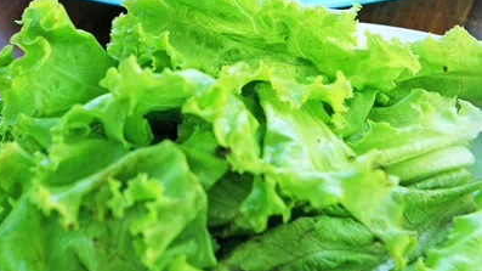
Input: What's the depth to the curly lettuce leaf located at (249, 28)?
Output: Approximately 36.4 centimetres
